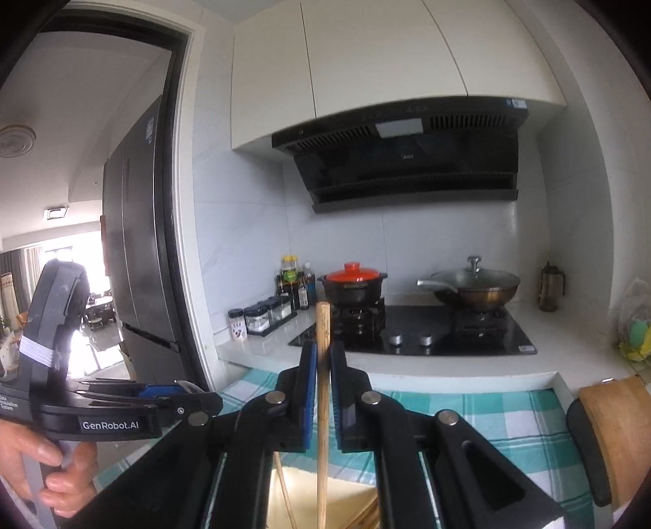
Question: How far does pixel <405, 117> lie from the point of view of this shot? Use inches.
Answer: 23.9 inches

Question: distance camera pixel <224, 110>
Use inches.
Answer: 31.2 inches

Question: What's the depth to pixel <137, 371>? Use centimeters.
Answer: 123.9 centimeters

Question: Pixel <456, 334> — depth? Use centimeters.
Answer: 67.7 centimeters

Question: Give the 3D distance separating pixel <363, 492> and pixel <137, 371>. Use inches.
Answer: 65.7 inches

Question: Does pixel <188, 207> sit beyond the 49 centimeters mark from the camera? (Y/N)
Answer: Y

